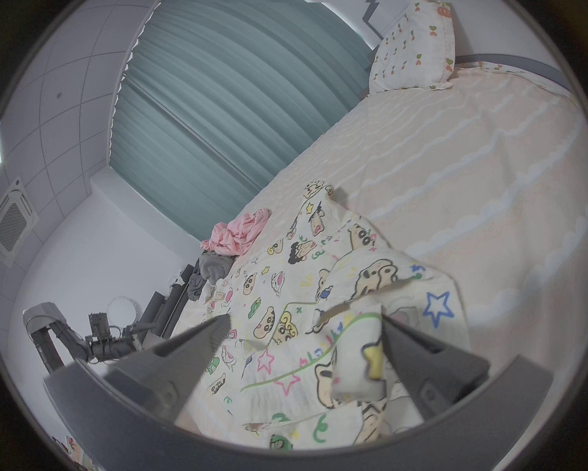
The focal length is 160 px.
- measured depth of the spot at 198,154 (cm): 149
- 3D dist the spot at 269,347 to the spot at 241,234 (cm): 46
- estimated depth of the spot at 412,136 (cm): 23
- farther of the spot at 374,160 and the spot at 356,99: spot at 356,99
